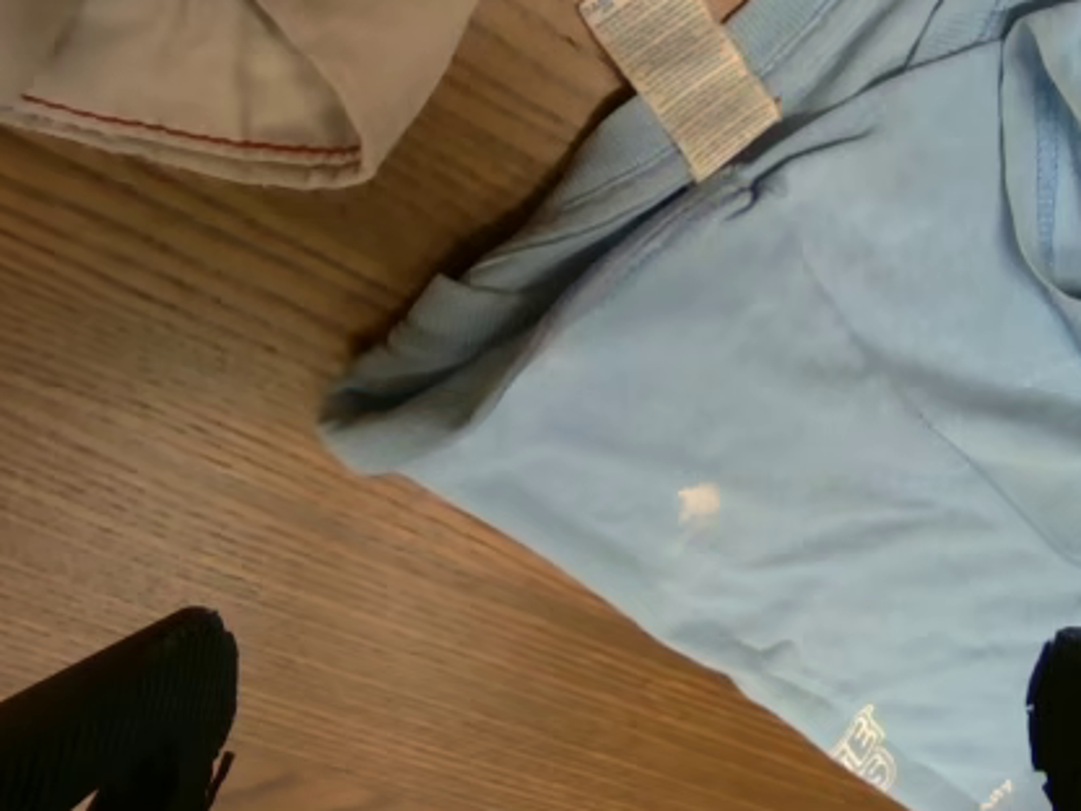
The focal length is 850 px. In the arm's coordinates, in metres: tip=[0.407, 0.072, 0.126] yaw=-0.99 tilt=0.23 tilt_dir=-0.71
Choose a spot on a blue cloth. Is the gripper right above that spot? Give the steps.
Blue cloth: pixel (944, 391)
Going straight down, the gripper lands at: (524, 299)
Gap right in the image ≈ 0.120 m
Gap up in the image ≈ -0.033 m
Image right, in the arm's axes = (cos(yaw), sin(yaw)) = (cos(-0.99), sin(-0.99)) = (0.549, -0.836)
Image up, in the arm's axes = (-sin(yaw), cos(yaw)) = (0.836, 0.549)
Move = gap right * image right + gap up * image up = 0.120 * (0.549, -0.836) + (-0.033) * (0.836, 0.549) = (0.038, -0.118) m
Target = tip + move = (0.407, 0.072) + (0.038, -0.118) = (0.445, -0.046) m
Distance to move = sqrt(0.038^2 + (-0.118)^2) = 0.124 m
Lined up (within 0.02 m)? 0.124 >= 0.02, so no
